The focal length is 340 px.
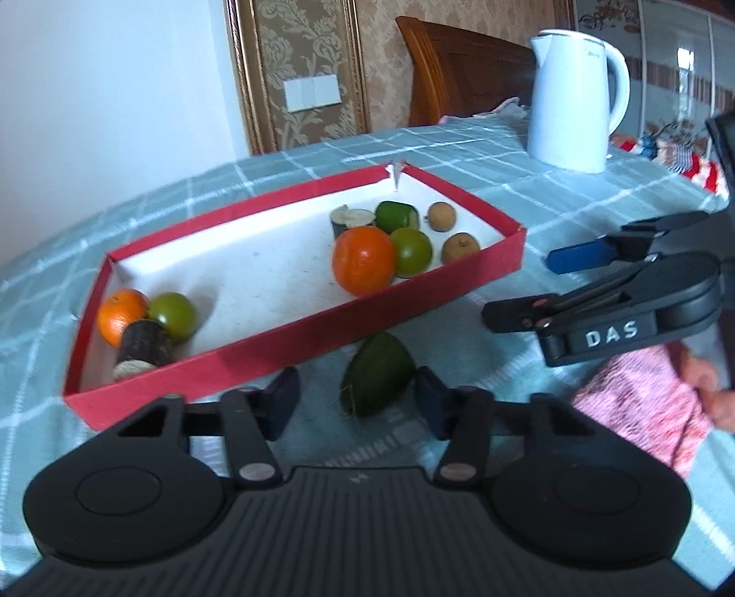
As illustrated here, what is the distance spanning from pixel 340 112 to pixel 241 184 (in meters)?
0.58

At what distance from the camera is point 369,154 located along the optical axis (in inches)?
20.64

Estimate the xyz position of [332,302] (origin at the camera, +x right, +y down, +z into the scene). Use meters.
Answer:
(-0.017, 0.008, 0.226)

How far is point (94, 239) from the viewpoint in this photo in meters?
0.39

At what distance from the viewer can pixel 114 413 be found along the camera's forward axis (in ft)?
0.47

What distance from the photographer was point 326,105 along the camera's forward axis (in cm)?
86.9

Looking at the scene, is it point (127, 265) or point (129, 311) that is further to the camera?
point (127, 265)

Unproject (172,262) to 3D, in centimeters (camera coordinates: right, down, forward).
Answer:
(-17.6, -2.6, 29.2)

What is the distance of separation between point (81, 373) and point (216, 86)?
0.83 metres

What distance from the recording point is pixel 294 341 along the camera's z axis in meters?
0.17

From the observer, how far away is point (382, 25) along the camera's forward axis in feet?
2.98

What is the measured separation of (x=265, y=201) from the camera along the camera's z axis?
0.32 m

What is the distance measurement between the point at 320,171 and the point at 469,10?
1408 mm

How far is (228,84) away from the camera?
2.301ft

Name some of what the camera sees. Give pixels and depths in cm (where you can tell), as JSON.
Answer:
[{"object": "wooden chair", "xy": [460, 78], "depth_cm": 109.0}, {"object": "white kettle", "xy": [574, 101], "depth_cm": 38.8}, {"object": "pink sleeve", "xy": [643, 404]}, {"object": "red box", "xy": [294, 342], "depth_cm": 17.2}]

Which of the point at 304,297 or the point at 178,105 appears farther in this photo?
the point at 178,105

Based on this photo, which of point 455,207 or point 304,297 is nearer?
point 304,297

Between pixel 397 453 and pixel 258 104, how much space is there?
839 mm
